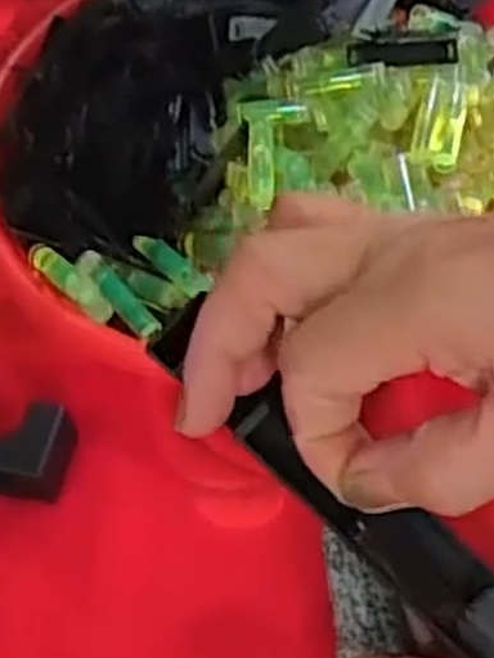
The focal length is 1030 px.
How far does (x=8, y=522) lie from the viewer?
376 millimetres

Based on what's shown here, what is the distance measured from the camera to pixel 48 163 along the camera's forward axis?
1.352 ft

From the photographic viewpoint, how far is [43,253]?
0.407 meters

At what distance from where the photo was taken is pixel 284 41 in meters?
0.431

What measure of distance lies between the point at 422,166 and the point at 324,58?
62 millimetres

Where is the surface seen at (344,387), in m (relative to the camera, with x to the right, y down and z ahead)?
(0.024, 0.015, 0.255)

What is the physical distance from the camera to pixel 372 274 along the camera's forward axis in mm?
251

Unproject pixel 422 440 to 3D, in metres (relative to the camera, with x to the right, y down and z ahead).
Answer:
(0.044, 0.028, 0.253)

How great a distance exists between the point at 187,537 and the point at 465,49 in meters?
0.234

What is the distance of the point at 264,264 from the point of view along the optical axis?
0.871 feet

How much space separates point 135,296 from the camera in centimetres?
40.2

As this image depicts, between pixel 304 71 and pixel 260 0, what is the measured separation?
0.038 m

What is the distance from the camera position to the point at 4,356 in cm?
41.2

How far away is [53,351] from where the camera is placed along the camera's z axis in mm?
407

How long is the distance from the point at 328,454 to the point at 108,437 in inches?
5.44

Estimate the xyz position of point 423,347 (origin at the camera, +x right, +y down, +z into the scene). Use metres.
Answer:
(0.042, 0.005, 0.241)
